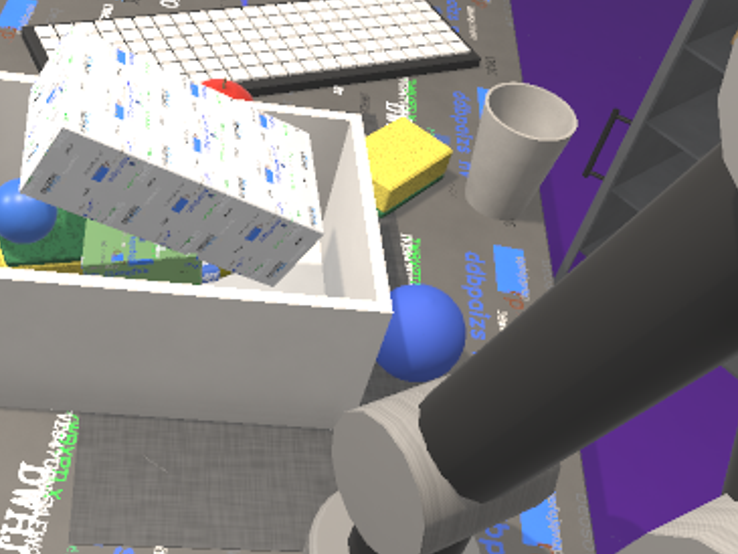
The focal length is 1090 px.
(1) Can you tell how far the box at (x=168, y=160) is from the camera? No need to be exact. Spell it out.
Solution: Twenty-five inches
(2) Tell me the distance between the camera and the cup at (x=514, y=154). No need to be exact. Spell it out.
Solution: Thirty-five inches
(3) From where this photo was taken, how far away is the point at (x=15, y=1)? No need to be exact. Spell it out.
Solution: Forty inches
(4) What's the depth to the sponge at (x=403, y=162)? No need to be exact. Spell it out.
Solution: Thirty-six inches
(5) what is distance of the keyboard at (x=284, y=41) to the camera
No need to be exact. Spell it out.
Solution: Forty-one inches
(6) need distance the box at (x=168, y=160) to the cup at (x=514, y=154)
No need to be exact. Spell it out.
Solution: Fourteen inches
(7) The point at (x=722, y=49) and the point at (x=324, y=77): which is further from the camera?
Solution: The point at (x=722, y=49)
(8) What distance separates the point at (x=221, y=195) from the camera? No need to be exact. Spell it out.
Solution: Twenty-six inches
